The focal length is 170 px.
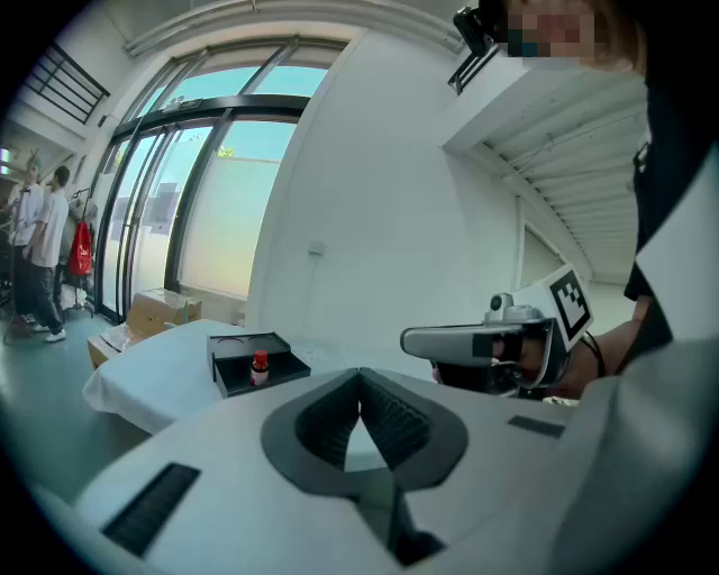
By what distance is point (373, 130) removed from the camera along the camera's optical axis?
40.85 inches

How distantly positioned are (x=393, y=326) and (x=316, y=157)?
129.7 centimetres

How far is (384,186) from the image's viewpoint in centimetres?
108.5

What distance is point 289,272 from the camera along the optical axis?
1008mm

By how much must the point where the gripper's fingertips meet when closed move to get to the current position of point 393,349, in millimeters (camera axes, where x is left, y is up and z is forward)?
(-234, -407, 1063)

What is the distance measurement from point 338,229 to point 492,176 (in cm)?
167.7

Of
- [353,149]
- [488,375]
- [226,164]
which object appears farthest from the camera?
[226,164]

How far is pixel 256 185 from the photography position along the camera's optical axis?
1.218 metres

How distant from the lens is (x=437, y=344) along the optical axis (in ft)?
0.383

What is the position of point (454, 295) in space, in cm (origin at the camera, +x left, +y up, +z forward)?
(-74.7, -7.6, 124.6)

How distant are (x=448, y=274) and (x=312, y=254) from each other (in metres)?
1.006

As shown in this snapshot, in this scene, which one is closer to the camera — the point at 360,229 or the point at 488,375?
the point at 488,375

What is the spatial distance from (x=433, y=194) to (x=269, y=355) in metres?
1.428

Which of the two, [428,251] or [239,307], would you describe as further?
[239,307]

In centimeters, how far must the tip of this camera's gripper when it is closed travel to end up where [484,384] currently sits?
12.7

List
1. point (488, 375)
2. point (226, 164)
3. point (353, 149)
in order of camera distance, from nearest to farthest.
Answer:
point (488, 375) < point (353, 149) < point (226, 164)

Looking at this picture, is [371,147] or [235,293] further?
[235,293]

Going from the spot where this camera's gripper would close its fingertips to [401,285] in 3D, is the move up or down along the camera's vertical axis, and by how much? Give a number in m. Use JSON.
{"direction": "up", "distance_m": 0.058}

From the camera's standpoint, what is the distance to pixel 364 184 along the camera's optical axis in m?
1.058

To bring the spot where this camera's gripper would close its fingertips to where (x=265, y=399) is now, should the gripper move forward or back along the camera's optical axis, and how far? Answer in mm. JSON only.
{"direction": "back", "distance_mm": 48}

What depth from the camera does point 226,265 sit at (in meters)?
1.224

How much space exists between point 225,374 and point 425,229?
1332mm

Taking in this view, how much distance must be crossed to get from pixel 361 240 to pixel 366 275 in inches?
9.09

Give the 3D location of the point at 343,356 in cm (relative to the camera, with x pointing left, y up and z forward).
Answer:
(7.5, -30.7, 70.6)

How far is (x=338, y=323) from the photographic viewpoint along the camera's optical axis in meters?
1.087

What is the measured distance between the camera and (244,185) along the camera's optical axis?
3.920 feet

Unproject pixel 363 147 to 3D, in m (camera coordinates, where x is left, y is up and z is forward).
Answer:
(-0.023, 1.016, 1.036)
